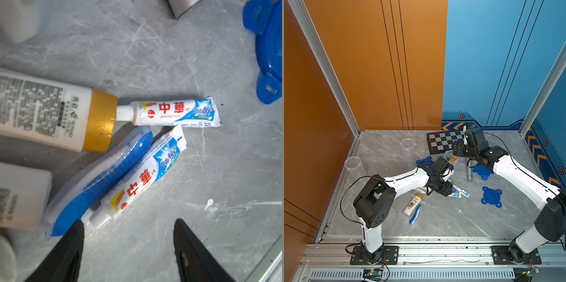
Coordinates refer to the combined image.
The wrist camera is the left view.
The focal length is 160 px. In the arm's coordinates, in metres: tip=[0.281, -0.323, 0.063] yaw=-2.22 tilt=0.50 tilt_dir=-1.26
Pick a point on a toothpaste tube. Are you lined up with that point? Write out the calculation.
Toothpaste tube: pixel (141, 180)
Going straight down, the gripper lands at: (119, 205)
Offset right in the image ≈ 0.019 m
Offset up in the image ≈ 0.016 m
Image right, in the arm's axes = (cos(yaw), sin(yaw)) = (cos(-2.22), sin(-2.22)) = (-0.605, -0.797)
Image up, in the arm's axes = (-sin(yaw), cos(yaw)) = (0.797, -0.605)
Move = offset right · image right + offset up · image up = 0.019 · (-0.605, -0.797) + 0.016 · (0.797, -0.605) = (0.001, -0.025) m
New position = tip + move = (0.281, -0.323) + (0.001, -0.025) = (0.282, -0.348) m
Length of the move = √(0.001² + (-0.025)²) = 0.025 m
Lined up (within 0.02 m)? 0.025 ≥ 0.02, so no
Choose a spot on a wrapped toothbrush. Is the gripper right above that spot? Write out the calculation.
Wrapped toothbrush: pixel (104, 180)
Going straight down, the gripper lands at: (119, 205)
Offset right in the image ≈ -0.010 m
Offset up in the image ≈ 0.019 m
Image right, in the arm's axes = (cos(yaw), sin(yaw)) = (cos(-2.22), sin(-2.22)) = (-0.605, -0.797)
Image up, in the arm's axes = (-sin(yaw), cos(yaw)) = (0.797, -0.605)
Move = offset right · image right + offset up · image up = -0.010 · (-0.605, -0.797) + 0.019 · (0.797, -0.605) = (0.021, -0.004) m
New position = tip + move = (0.281, -0.323) + (0.021, -0.004) = (0.302, -0.327) m
Length of the move = √(0.021² + (-0.004)²) = 0.021 m
Lined up (within 0.02 m)? 0.021 ≥ 0.02, so no
